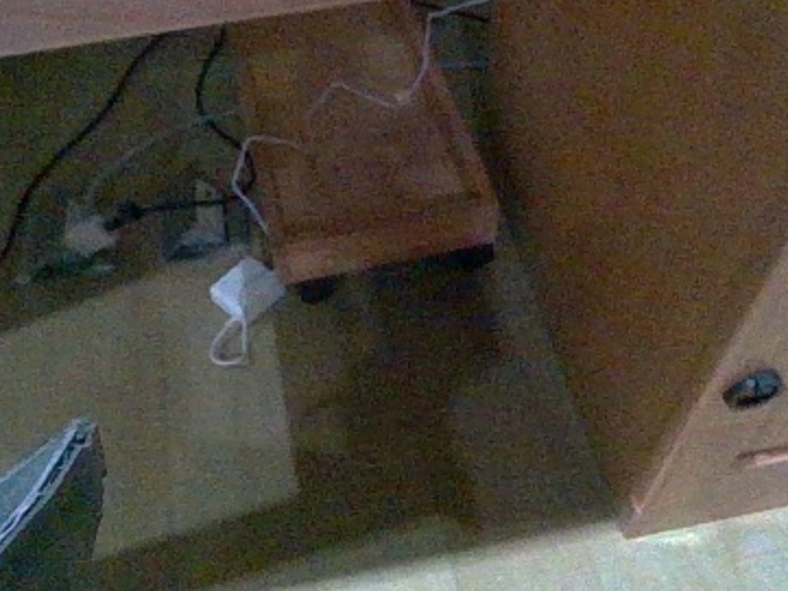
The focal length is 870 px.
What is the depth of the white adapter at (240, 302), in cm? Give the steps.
Real size ≈ 12.6 cm
Edges: (210, 356), (263, 264)
Size in the image = sqrt((263 - 210)^2 + (356 - 264)^2) = 106 px
Distance from the camera = focal length * real size / size in the image = 870 * 12.6 / 106 = 103.4 cm
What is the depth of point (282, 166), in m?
1.039
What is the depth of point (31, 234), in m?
1.129
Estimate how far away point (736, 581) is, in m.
0.780
